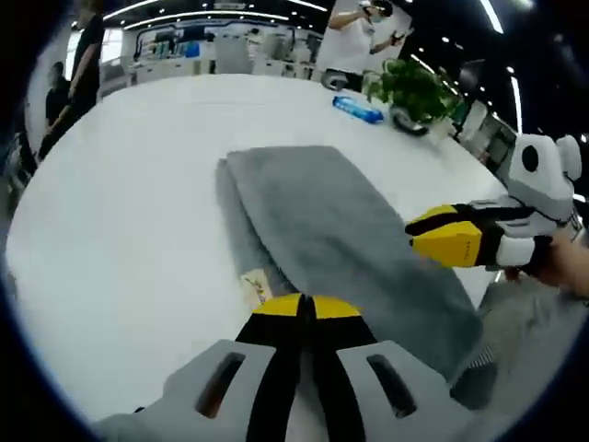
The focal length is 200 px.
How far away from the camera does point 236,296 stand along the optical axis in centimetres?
12.9

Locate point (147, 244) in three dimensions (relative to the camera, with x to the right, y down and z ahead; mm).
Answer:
(-137, 27, 132)

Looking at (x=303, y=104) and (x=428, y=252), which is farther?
(x=303, y=104)

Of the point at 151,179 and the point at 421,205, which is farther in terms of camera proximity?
the point at 421,205

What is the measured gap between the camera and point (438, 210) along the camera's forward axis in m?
0.126

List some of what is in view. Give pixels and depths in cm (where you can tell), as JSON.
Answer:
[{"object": "blue pack", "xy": [356, 108], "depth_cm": 54.7}, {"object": "grey folded towel", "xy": [332, 221], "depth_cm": 17.7}, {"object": "small label", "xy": [255, 287], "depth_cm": 13.4}, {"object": "white table", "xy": [119, 212]}, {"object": "potted plant", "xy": [409, 87], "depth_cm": 48.5}]

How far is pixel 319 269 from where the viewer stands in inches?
5.54

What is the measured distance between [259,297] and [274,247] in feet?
0.133

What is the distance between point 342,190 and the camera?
0.217 meters

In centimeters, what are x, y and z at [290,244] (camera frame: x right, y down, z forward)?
(-0.9, 2.3, 15.0)

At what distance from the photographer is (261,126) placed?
0.329m

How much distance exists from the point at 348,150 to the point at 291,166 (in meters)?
0.160

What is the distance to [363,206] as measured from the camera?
0.672 ft

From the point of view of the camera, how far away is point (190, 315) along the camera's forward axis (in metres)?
0.108

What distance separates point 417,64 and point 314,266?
2.527 feet

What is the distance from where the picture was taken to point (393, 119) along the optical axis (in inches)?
23.00

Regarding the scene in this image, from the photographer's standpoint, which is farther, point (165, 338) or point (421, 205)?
point (421, 205)

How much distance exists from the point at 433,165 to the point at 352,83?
107.2 centimetres
